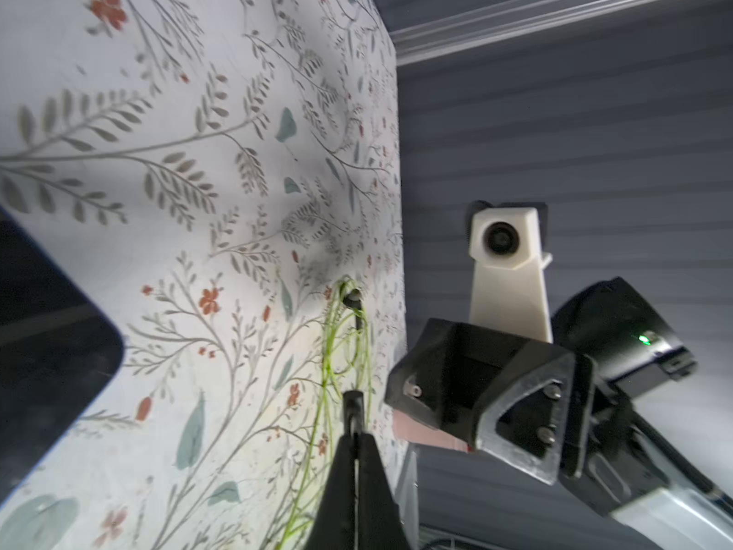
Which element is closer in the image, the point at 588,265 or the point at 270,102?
the point at 270,102

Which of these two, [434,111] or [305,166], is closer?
[305,166]

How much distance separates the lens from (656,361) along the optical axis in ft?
0.713

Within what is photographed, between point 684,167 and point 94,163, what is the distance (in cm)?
72.0

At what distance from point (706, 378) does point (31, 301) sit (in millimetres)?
812

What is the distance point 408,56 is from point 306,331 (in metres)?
0.568

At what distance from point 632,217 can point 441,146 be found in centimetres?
33.7

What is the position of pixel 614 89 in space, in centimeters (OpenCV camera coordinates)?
(39.4, -27.8, 51.1)

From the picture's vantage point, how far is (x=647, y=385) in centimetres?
22.6

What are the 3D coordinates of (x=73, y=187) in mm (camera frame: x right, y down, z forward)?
(-96, -27, 96)

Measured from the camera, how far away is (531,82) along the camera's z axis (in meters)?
0.542

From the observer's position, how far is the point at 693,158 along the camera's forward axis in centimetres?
49.6

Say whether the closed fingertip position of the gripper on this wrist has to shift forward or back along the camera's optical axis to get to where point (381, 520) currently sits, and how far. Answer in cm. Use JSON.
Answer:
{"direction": "back", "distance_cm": 3.1}

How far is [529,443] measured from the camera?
162 mm

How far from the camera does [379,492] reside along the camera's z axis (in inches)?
2.80

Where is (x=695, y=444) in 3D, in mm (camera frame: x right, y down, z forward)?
(566, 273, 556)

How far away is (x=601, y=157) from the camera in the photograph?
1.738ft

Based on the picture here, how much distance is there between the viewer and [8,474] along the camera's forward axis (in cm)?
7.8

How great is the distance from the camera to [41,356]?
84 millimetres

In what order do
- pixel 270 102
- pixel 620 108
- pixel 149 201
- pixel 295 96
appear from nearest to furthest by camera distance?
1. pixel 149 201
2. pixel 270 102
3. pixel 295 96
4. pixel 620 108

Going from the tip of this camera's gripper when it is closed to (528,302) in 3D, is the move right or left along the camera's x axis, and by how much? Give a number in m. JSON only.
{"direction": "right", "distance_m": 0.103}

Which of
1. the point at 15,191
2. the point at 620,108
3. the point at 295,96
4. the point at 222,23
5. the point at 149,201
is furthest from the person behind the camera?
the point at 620,108

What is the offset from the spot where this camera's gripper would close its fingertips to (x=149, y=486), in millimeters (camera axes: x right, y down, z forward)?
(-84, 30, 26)

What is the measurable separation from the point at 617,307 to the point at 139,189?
29.0 centimetres

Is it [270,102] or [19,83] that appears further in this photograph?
[270,102]

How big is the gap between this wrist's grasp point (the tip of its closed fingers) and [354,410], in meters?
0.011

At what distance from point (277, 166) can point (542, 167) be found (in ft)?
1.706
